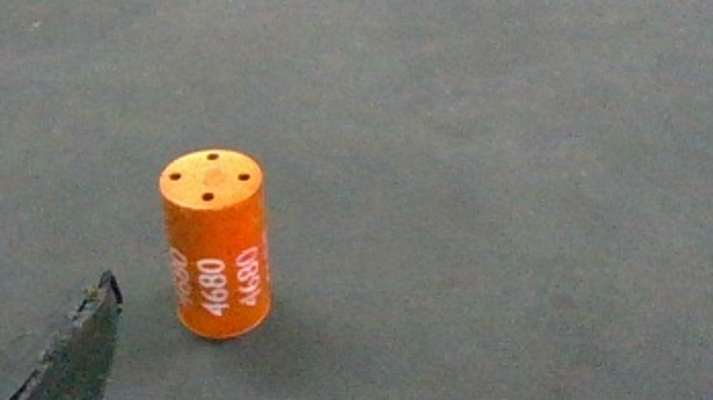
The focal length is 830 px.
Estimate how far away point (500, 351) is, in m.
0.393
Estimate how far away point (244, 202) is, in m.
0.361
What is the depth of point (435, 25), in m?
0.725
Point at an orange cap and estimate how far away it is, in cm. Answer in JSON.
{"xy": [216, 214], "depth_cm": 35.5}
